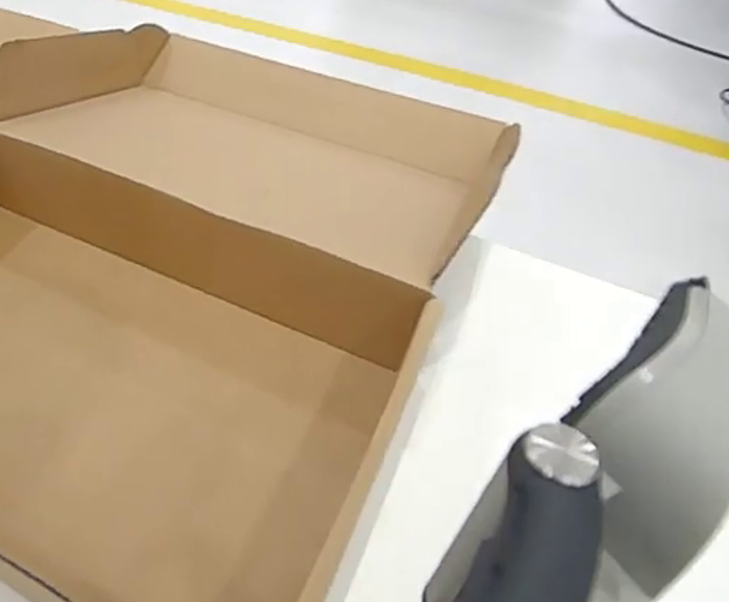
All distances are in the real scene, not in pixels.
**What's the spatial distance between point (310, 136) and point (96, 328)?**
Somewhere around 25.2 centimetres.

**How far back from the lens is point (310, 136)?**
55.5 centimetres from the camera.

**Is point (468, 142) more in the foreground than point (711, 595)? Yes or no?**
no

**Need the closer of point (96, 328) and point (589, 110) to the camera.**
Point (96, 328), by the look of it.

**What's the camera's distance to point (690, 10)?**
Close to 225.9 centimetres.

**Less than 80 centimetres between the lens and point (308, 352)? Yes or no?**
yes

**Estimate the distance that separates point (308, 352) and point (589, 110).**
My estimate is 157.2 centimetres.

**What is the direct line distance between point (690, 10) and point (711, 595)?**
~234.9 centimetres

